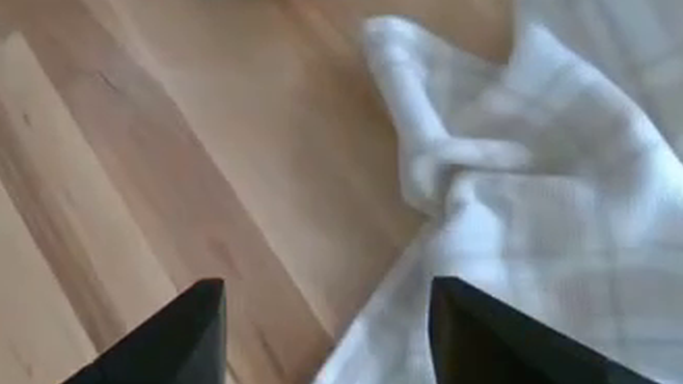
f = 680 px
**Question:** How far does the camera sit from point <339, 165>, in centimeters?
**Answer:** About 29.0 centimeters from the camera.

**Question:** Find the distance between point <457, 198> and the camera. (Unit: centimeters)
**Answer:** The depth is 25.5 centimeters.

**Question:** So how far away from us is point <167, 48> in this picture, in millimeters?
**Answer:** About 304 millimeters from the camera.

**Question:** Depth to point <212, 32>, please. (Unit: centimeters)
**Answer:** The depth is 30.4 centimeters.

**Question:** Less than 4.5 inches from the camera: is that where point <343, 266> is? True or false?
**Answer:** false

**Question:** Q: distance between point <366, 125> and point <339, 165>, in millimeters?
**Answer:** About 21 millimeters apart.

